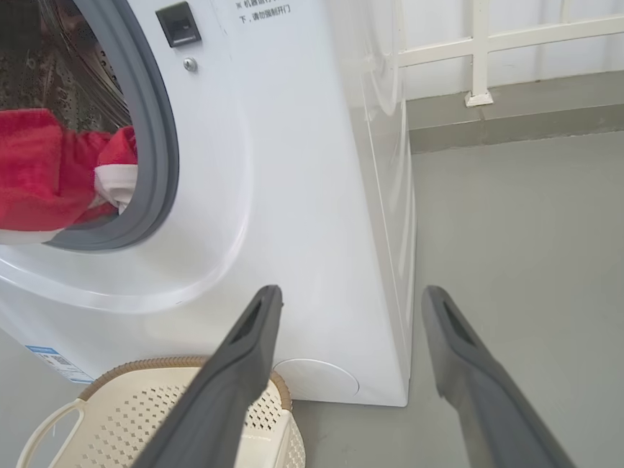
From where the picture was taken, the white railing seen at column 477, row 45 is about 98.6 centimetres away.
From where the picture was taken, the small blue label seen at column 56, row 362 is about 59.3 centimetres away.
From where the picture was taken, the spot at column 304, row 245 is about 29.8 centimetres away.
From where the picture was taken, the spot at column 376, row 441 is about 44.2 centimetres away.
